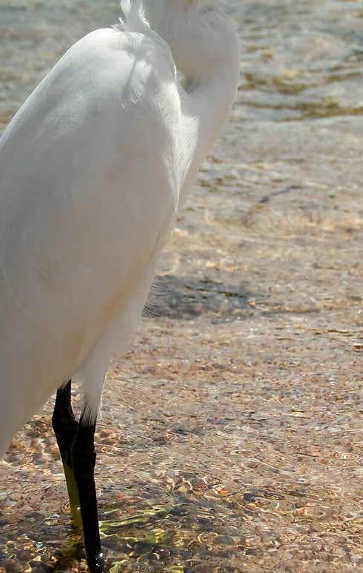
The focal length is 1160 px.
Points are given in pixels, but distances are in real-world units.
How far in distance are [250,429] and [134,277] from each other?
0.68 meters

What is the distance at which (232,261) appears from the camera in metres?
4.16

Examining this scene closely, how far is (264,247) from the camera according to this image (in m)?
4.25

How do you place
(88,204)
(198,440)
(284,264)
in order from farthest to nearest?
(284,264) → (198,440) → (88,204)

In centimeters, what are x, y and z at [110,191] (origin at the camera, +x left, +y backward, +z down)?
(15, -251, -21)

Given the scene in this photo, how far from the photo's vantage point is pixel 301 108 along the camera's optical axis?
5.55 metres

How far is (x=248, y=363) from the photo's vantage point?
138 inches

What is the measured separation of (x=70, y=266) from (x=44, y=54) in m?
3.92

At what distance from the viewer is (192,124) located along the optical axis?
2.79 metres

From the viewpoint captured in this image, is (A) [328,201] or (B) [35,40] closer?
(A) [328,201]

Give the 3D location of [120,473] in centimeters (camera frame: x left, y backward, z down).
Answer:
(16, -301, 47)

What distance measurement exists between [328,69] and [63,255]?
3753 millimetres

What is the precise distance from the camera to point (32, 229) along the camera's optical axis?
2.49 metres

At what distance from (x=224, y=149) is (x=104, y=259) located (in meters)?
2.68

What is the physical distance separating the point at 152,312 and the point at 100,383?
3.89ft

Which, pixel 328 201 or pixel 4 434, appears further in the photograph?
pixel 328 201

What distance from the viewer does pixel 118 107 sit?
2500mm

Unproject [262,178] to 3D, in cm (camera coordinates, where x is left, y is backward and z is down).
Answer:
(-34, -485, -45)

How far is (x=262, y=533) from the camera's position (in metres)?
2.69

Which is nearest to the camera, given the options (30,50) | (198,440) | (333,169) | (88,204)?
(88,204)

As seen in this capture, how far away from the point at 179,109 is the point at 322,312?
131cm

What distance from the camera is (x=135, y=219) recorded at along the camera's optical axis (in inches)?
101

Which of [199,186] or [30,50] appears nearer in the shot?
[199,186]
